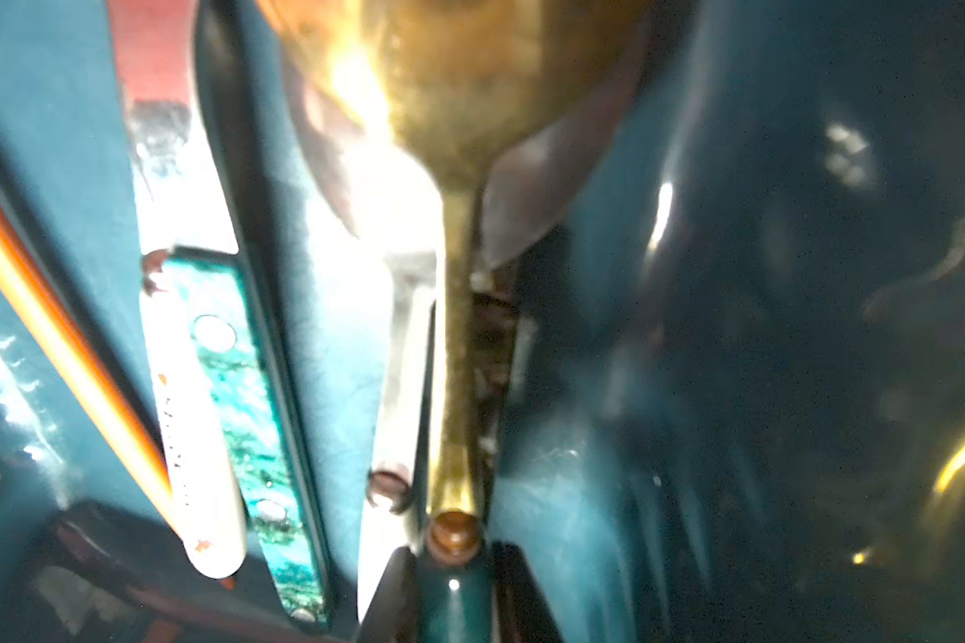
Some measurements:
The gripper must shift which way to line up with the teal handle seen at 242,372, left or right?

I'd say left.

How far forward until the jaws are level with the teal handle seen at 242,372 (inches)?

0.4 inches forward.

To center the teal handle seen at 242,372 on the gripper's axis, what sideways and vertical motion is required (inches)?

It's 1.4 inches left and 1.4 inches up.

